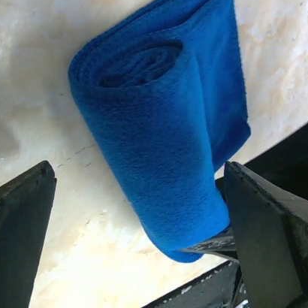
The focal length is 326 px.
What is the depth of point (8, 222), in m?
0.10
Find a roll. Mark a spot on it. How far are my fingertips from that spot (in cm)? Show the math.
Where the fingertips would meet: at (138, 169), depth: about 14.9 cm
Roll: at (164, 113), depth: about 15.8 cm
Ahead = object depth - fingertip depth = 15.8 - 14.9 = 0.9 cm
Right of the fingertips: about 1.2 cm
Down from the fingertips: about -2.6 cm
Total distance = sqrt(ahead^2 + right^2 + down^2) = sqrt(0.9^2 + 1.2^2 + (-2.6)^2) = 3.0 cm
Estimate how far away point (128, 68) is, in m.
0.17
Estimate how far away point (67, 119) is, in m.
0.17
